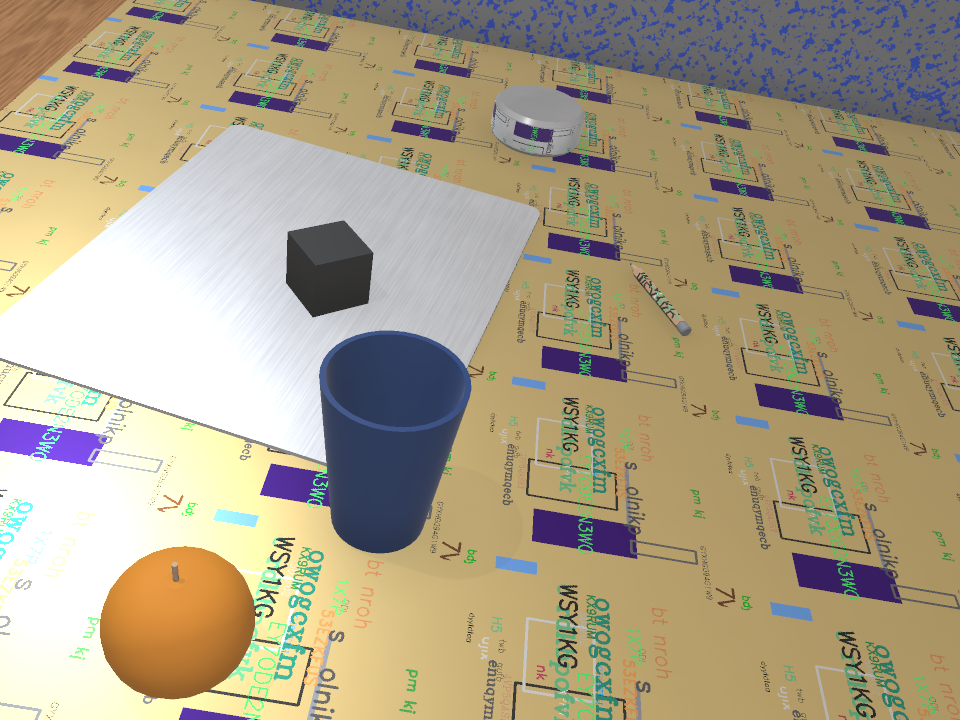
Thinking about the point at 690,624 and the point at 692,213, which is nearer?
the point at 690,624

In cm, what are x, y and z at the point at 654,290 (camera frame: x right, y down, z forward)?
(13.2, -5.2, 71.1)

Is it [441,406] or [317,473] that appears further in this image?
[317,473]

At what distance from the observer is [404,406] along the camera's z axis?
0.494 m

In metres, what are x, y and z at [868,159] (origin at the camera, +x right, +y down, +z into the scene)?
(0.403, -0.208, 0.978)

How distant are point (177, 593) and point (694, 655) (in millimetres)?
254

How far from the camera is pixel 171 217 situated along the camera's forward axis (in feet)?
2.279

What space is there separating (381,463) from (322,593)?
0.083 meters

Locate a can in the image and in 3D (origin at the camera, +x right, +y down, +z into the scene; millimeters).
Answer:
(537, 120), at (52, -215, 844)

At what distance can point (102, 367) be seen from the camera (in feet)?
1.847

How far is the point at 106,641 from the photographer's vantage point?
0.389m

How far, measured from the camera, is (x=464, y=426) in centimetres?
57.7

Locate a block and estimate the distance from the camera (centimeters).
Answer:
(328, 268), 61.2 centimeters

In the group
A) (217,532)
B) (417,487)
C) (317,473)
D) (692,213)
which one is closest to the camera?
(417,487)

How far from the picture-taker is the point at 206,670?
1.276 ft

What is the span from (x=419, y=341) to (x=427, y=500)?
3.16 inches

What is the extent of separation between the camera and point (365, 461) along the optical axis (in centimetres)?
43.6

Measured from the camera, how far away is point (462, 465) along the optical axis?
1.808 feet

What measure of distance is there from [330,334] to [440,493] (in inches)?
5.85
